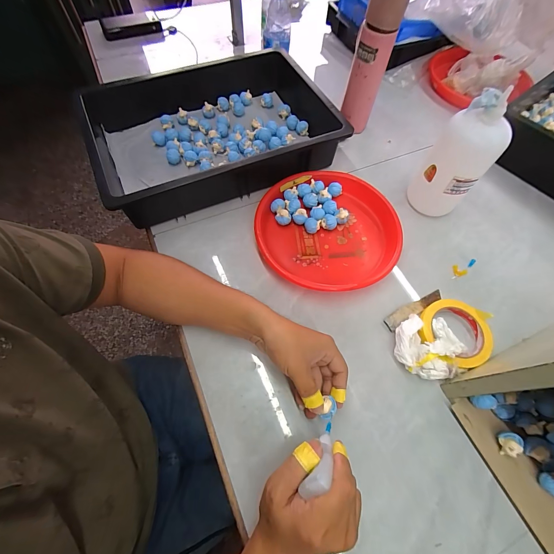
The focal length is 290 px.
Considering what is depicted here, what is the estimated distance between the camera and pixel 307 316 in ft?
1.505

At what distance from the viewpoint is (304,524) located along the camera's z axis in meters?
0.256

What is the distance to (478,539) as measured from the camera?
1.107 ft

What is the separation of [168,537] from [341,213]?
0.588 metres

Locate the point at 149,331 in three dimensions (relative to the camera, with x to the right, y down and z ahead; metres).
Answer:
(-0.519, 0.221, 1.161)

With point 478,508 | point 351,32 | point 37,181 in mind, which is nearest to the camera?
point 478,508

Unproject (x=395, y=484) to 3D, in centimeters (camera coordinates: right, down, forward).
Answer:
(14.8, 26.0, 35.6)

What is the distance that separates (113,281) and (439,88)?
86.6cm

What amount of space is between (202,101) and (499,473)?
81.7cm

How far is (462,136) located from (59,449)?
2.148 feet

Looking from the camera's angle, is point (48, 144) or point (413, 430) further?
point (48, 144)

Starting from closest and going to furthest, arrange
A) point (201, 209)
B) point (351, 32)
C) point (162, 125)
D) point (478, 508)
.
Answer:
1. point (478, 508)
2. point (201, 209)
3. point (162, 125)
4. point (351, 32)

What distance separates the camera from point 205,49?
2.676ft

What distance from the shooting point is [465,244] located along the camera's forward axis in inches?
20.73

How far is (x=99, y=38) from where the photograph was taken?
2.414 feet

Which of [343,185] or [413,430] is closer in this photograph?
[413,430]

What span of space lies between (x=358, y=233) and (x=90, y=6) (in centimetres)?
185.0

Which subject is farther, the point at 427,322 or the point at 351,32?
the point at 351,32

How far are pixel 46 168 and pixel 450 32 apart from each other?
183.7 centimetres

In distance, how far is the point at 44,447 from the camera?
269 mm

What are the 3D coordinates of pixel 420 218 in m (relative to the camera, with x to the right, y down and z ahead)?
(0.280, -0.113, 0.556)

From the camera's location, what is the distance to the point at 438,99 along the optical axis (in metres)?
0.717

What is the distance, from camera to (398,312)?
1.492ft
